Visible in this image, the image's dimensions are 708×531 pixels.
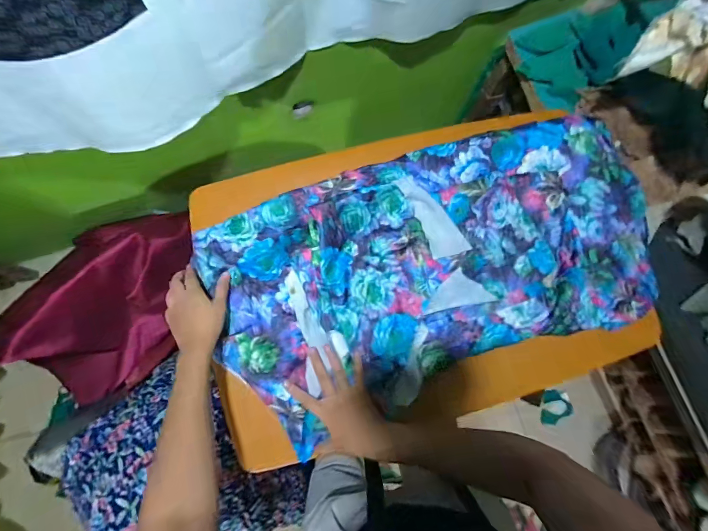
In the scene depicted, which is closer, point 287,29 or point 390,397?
point 390,397

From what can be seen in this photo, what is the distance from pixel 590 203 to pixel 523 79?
0.406 meters

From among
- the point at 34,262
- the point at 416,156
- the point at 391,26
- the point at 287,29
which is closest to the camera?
the point at 416,156

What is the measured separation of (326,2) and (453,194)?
1.471 feet

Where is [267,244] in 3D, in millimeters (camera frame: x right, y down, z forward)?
(-141, -35, 569)

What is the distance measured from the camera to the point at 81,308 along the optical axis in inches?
39.42

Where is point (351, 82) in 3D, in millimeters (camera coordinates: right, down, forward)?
(-9, -596, 1132)

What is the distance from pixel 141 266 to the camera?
3.335 ft

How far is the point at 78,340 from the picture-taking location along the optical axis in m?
1.020

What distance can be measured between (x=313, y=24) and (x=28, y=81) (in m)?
0.491

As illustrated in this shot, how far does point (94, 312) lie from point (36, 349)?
16.4 centimetres

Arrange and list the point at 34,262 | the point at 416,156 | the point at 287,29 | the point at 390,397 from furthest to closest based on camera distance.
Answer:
the point at 34,262 > the point at 287,29 > the point at 416,156 > the point at 390,397

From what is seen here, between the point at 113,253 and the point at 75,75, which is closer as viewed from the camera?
the point at 75,75

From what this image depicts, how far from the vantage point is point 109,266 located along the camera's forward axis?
99.0 cm

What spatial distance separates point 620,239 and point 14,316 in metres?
1.582

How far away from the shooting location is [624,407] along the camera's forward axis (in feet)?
3.489

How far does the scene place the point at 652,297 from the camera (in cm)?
61.5

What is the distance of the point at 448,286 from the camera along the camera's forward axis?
55.8 cm

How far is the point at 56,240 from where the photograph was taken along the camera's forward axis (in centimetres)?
118.3

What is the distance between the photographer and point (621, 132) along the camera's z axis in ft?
2.501

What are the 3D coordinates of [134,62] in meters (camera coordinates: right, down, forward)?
(-0.367, -0.339, 0.582)

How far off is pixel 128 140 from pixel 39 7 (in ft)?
0.858

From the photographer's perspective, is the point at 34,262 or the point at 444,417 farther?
the point at 34,262
